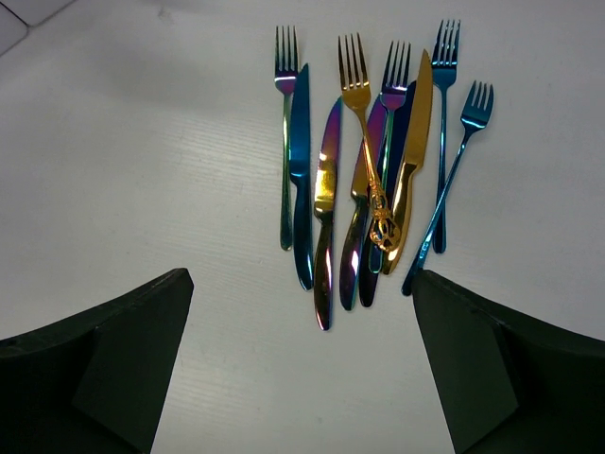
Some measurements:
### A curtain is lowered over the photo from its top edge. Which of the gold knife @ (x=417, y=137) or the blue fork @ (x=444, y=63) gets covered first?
the blue fork

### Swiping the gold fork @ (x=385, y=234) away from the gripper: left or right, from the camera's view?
right

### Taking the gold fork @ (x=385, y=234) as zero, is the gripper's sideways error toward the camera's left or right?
left

